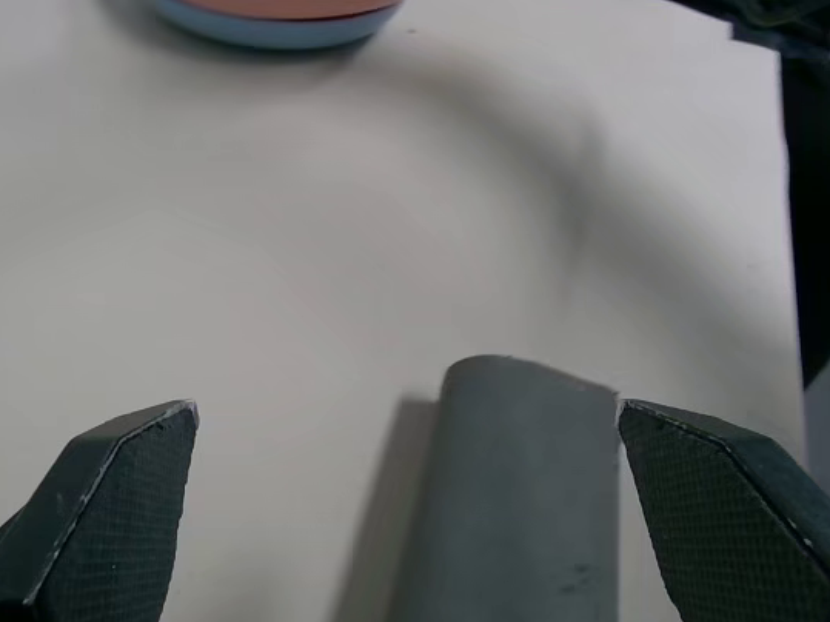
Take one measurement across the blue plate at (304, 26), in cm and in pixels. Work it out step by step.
Real span ≈ 12.1 cm
Edge pixels: (173, 21), (380, 29)
Span in the image = sqrt((380 - 173)^2 + (29 - 21)^2) = 207 px
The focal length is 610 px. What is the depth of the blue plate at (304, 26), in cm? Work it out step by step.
Distance from the camera = focal length * real span / span in the image = 610 * 12.1 / 207 = 35.7 cm
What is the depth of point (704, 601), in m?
0.078
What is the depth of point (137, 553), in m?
0.076
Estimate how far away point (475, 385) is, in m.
0.198
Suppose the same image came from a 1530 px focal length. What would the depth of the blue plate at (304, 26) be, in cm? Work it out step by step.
Distance from the camera = focal length * real span / span in the image = 1530 * 12.1 / 207 = 89.4 cm
